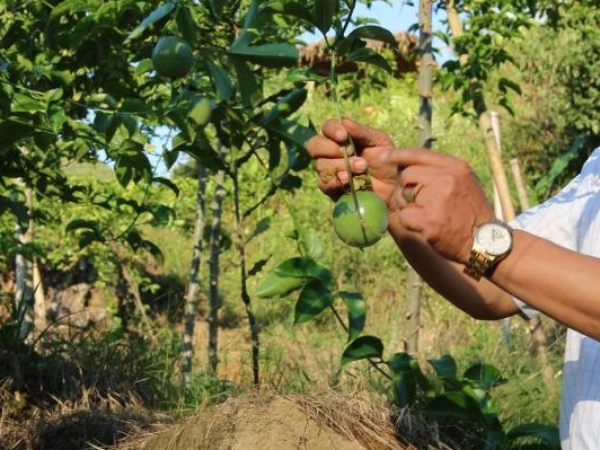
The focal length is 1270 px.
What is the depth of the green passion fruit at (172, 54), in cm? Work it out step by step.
Edge pixels: (150, 58), (194, 58)
Actual size: about 7.2 cm
Apparent size = 194 - 150 = 44 px
Distance from the camera = focal length * actual size / apparent size = 1270 * 7.2 / 44 = 207.8 cm
